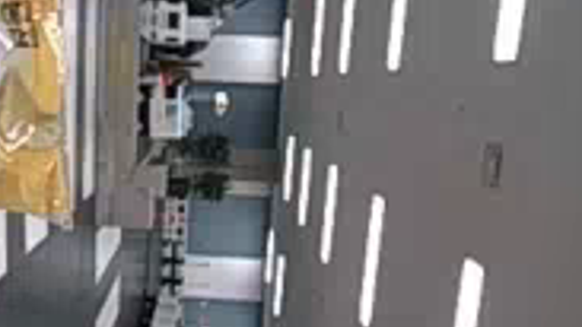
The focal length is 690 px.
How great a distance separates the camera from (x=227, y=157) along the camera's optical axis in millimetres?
11864

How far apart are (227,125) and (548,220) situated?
28.025ft

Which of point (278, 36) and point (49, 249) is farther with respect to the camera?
point (278, 36)

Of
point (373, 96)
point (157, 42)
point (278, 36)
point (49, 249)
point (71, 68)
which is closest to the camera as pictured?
point (49, 249)

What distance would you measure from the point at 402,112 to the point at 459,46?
1.27 m

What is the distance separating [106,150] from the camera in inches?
262.56

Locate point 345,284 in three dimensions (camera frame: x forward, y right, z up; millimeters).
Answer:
(7821, 563, -1350)

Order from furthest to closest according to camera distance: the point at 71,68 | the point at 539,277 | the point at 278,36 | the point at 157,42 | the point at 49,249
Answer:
the point at 278,36 → the point at 157,42 → the point at 71,68 → the point at 49,249 → the point at 539,277

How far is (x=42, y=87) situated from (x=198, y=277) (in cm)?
1170.0

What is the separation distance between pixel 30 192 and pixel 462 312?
4.24 metres

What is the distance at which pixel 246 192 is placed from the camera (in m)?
11.86

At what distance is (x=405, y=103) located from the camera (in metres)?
6.13

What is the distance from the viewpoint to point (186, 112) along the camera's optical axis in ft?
31.93

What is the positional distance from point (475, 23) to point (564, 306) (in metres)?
2.09

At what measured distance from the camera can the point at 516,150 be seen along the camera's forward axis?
4.00 meters

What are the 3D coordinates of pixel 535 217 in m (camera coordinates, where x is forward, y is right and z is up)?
(3.705, 1.174, -0.283)

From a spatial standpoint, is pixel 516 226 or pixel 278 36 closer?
pixel 516 226

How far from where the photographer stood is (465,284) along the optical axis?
4.37 m

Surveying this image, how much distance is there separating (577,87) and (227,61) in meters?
8.66

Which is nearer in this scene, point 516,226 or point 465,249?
point 516,226

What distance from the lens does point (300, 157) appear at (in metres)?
10.97

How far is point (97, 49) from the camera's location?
20.071 feet

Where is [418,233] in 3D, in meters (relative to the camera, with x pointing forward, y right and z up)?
(5.469, 0.920, -0.542)
